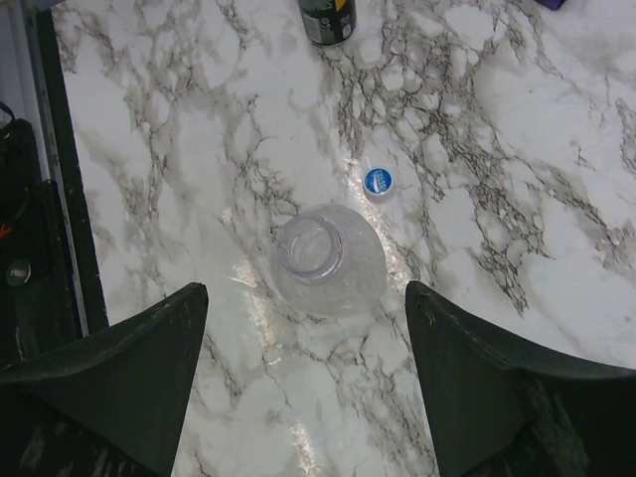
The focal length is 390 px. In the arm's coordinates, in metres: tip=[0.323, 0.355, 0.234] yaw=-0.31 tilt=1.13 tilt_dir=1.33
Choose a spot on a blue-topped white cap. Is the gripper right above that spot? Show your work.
Blue-topped white cap: at (379, 179)
Going straight down, the gripper lands at: (349, 320)
Offset right in the image ≈ 0.034 m
Offset up in the image ≈ 0.126 m
Image right, in the arm's axes = (cos(yaw), sin(yaw)) = (cos(-0.31), sin(-0.31)) = (0.952, -0.305)
Image up, in the arm's axes = (-sin(yaw), cos(yaw)) = (0.305, 0.952)
Move = offset right × image right + offset up × image up = 0.034 × (0.952, -0.305) + 0.126 × (0.305, 0.952) = (0.071, 0.110) m
Goal = tip + move = (0.323, 0.355) + (0.071, 0.110) = (0.394, 0.465) m
Distance to move = √(0.071² + 0.110²) = 0.131 m
Lined up (within 0.02 m)? 0.131 ≥ 0.02, so no
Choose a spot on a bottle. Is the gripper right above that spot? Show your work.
Bottle: at (328, 19)
Going straight down, the gripper lands at: (349, 320)
Offset right in the image ≈ -0.006 m
Offset up in the image ≈ 0.282 m
Image right, in the arm's axes = (cos(yaw), sin(yaw)) = (cos(-0.31), sin(-0.31)) = (0.952, -0.305)
Image up, in the arm's axes = (-sin(yaw), cos(yaw)) = (0.305, 0.952)
Move = offset right × image right + offset up × image up = -0.006 × (0.952, -0.305) + 0.282 × (0.305, 0.952) = (0.080, 0.270) m
Goal = tip + move = (0.323, 0.355) + (0.080, 0.270) = (0.403, 0.625) m
Distance to move = √(0.080² + 0.270²) = 0.282 m
Lined up (within 0.02 m)? 0.282 ≥ 0.02, so no
